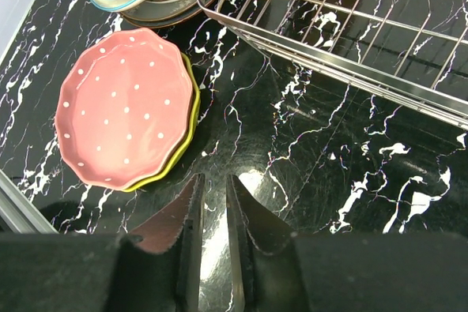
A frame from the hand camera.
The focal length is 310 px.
[request] Which side of the image is free of the pink plate at x=124, y=106, right or left?
[reply] Right.
[request] Before grasping, the arm should get the pink plate at x=124, y=106 into the image centre. Should the camera yaw left or right?
[reply] Left.
